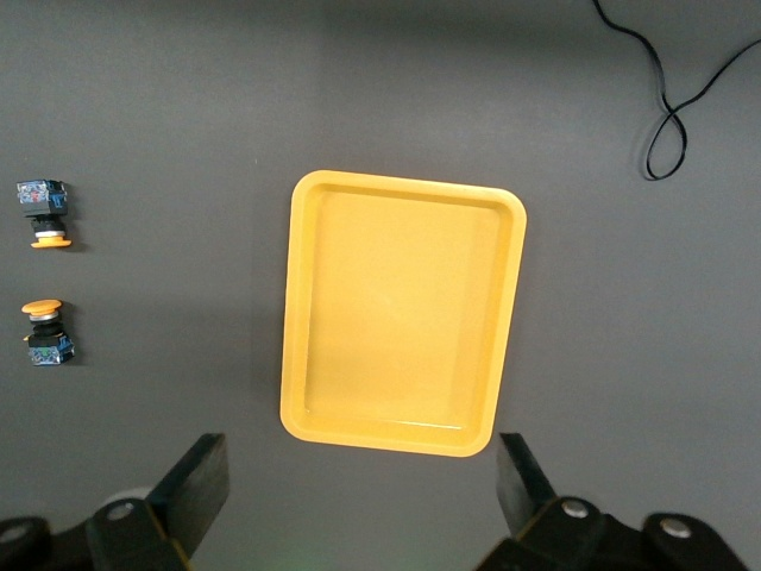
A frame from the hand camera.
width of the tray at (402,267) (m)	0.262
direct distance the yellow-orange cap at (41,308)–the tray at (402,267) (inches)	17.6
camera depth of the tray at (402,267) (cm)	55.5
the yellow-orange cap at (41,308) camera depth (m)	0.560
